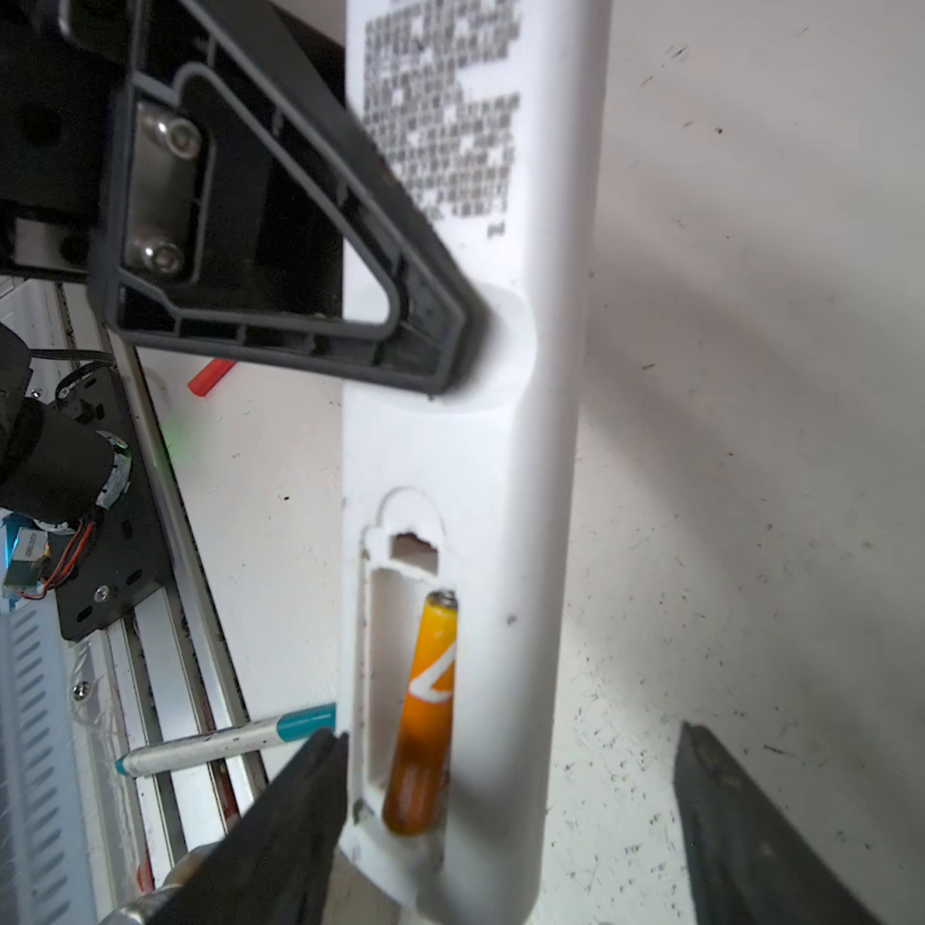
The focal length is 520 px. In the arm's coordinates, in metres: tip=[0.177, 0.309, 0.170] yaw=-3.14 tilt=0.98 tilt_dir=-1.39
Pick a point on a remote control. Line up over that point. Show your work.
Remote control: at (542, 449)
Where the gripper would land: (505, 751)
Error right in the picture ≈ 0.014 m
Error up in the picture ≈ 0.040 m
Picture right, in the arm's axes = (cos(yaw), sin(yaw)) = (cos(-3.14), sin(-3.14)) = (-1.000, -0.002)
Picture up, in the arm's axes = (-sin(yaw), cos(yaw)) = (0.002, -1.000)
Move = error right · picture right + error up · picture up = 0.014 · (-1.000, -0.002) + 0.040 · (0.002, -1.000) = (-0.014, -0.040) m
Target = tip + move = (0.177, 0.309) + (-0.014, -0.040) = (0.163, 0.269) m
Distance to move = √((-0.014)² + (-0.040)²) = 0.042 m
Lined up before moving (within 0.02 m)? 0.042 ≥ 0.02, so no
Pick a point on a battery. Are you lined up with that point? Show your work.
Battery: at (426, 703)
Where the gripper would land: (505, 751)
Error right in the picture ≈ -0.014 m
Error up in the picture ≈ 0.007 m
Picture right, in the arm's axes = (cos(yaw), sin(yaw)) = (cos(-3.14), sin(-3.14)) = (-1.000, -0.002)
Picture up, in the arm's axes = (-sin(yaw), cos(yaw)) = (0.002, -1.000)
Move = error right · picture right + error up · picture up = -0.014 · (-1.000, -0.002) + 0.007 · (0.002, -1.000) = (0.014, -0.007) m
Target = tip + move = (0.177, 0.309) + (0.014, -0.007) = (0.191, 0.302) m
Distance to move = √(0.014² + (-0.007)²) = 0.016 m
Lined up (within 0.02 m)? 0.016 < 0.02, so yes
